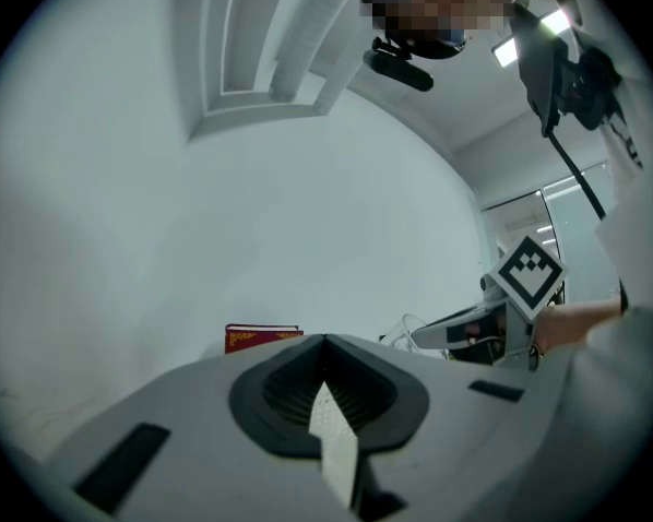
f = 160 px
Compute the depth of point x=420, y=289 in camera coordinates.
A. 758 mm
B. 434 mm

A. 758 mm

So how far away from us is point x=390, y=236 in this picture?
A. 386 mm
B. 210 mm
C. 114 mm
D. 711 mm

D. 711 mm

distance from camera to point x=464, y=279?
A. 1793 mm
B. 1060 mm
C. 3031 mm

B. 1060 mm

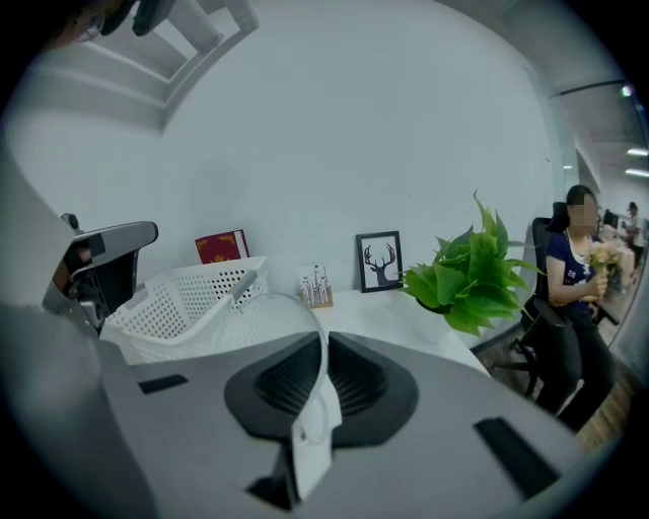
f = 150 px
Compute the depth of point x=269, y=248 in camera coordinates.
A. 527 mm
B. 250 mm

A. 527 mm

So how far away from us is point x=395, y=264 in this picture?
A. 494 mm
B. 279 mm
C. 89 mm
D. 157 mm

A. 494 mm

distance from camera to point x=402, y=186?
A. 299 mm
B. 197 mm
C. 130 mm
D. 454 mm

D. 454 mm

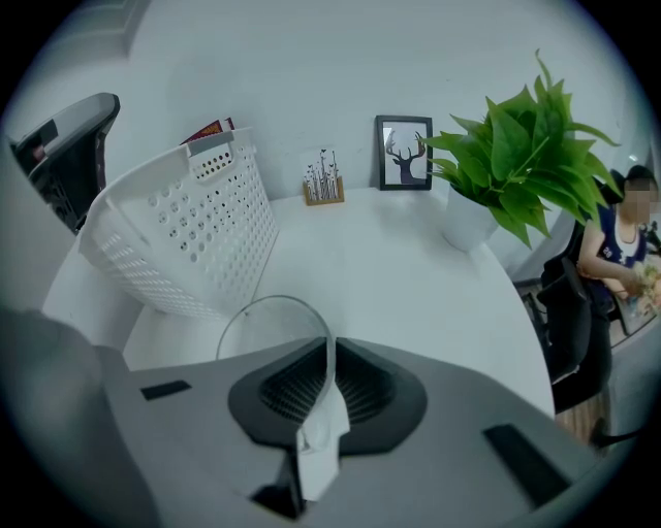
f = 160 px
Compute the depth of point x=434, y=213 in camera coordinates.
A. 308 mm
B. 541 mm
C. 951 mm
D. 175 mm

A. 308 mm

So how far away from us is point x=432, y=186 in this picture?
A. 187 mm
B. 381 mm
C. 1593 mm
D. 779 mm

B. 381 mm

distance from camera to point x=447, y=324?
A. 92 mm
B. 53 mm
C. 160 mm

C. 160 mm

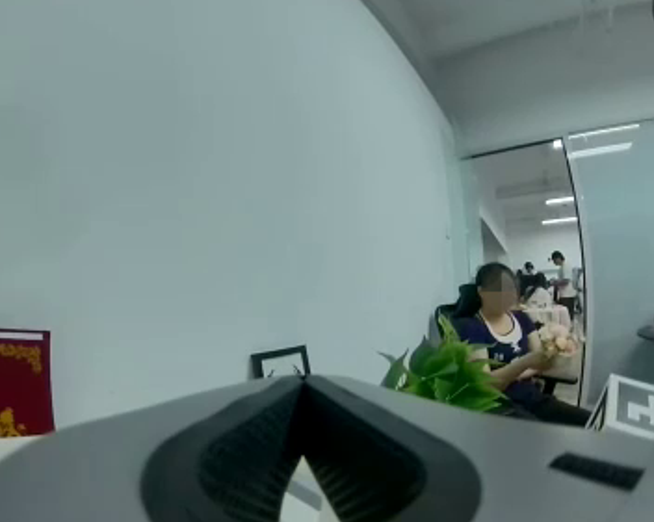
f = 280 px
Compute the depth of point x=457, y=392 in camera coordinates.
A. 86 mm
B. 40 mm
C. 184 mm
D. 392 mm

D. 392 mm

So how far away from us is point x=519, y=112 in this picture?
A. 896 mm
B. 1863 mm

B. 1863 mm

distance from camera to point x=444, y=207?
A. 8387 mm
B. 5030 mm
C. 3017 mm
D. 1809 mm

D. 1809 mm

